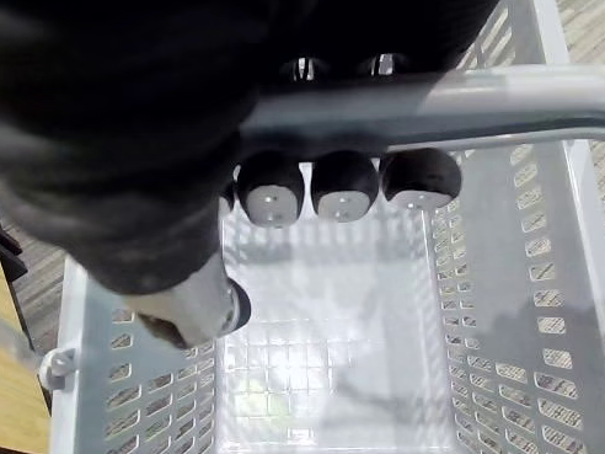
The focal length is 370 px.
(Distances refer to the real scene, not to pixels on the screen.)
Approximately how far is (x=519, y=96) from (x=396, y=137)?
0.92 inches

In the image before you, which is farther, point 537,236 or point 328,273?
point 328,273

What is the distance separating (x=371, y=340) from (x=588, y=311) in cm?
19.1

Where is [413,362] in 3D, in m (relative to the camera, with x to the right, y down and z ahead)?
(0.097, 0.120, 0.335)

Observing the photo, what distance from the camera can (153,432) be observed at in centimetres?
21.5

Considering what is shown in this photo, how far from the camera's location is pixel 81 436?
6.25 inches

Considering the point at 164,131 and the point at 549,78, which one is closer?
the point at 164,131

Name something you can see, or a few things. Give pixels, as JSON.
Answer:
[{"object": "grey plastic basket", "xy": [502, 331]}]

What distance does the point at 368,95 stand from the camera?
0.076 meters

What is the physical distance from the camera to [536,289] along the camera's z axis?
0.671ft

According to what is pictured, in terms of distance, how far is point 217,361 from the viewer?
1.080ft

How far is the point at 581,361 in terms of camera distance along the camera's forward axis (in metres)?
0.177

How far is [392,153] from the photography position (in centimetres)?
8.6

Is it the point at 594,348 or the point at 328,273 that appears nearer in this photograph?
the point at 594,348

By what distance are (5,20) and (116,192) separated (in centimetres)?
2.4

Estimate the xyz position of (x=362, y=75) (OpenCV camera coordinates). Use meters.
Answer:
(0.012, -0.031, 0.078)

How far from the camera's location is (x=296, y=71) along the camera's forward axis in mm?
77

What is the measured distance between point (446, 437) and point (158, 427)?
9.30 inches
